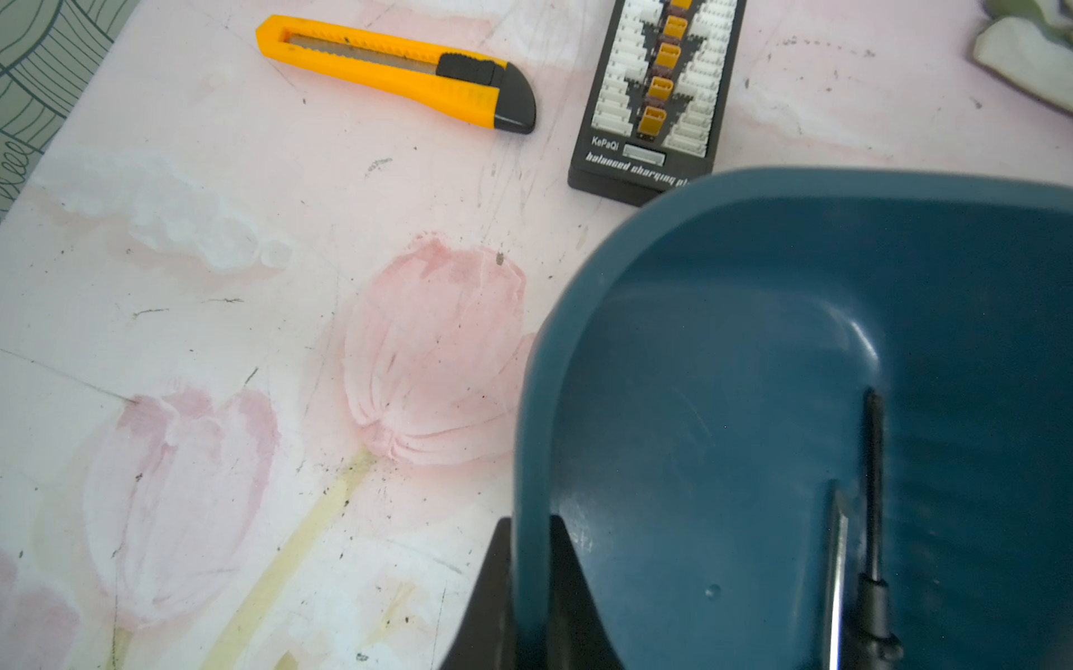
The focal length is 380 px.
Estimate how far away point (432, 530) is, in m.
0.170
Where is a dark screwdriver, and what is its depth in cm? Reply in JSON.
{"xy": [873, 647], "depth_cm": 14.3}
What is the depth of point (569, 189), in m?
0.199
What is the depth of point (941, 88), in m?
0.206
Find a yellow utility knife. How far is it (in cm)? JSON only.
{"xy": [467, 85], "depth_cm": 19.3}
